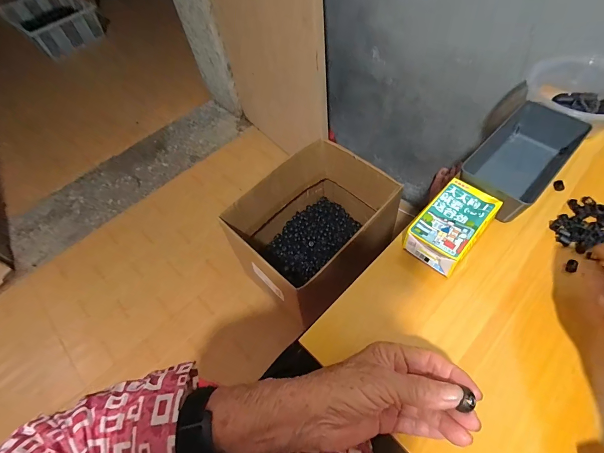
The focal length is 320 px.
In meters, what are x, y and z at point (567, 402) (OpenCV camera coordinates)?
(0.246, 0.163, 0.292)

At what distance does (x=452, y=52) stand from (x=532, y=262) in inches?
19.41

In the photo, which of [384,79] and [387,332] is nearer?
[387,332]

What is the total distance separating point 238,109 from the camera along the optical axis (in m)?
1.404

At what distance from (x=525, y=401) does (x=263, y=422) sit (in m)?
0.245

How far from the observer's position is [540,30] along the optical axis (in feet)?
1.695

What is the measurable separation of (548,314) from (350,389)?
24.6 centimetres

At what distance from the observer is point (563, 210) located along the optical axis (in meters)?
0.407

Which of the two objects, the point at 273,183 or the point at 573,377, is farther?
the point at 273,183

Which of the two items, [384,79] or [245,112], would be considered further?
[245,112]

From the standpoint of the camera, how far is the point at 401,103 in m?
0.826

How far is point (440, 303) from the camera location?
357 millimetres

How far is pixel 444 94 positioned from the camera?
2.379 ft

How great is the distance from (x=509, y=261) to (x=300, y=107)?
0.732m

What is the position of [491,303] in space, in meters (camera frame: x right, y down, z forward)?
(0.209, 0.085, 0.350)

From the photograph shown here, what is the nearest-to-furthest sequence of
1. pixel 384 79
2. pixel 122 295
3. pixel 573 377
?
pixel 573 377 → pixel 384 79 → pixel 122 295

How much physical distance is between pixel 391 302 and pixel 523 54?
0.517 metres

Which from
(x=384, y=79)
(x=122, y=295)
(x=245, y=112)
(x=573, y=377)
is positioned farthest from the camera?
(x=245, y=112)

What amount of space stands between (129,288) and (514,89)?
106.8cm

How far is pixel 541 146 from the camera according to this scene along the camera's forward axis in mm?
465

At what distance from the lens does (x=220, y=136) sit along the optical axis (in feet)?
4.510

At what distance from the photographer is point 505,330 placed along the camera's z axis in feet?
1.096

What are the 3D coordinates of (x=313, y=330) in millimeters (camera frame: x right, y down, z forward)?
(12, 113, 352)
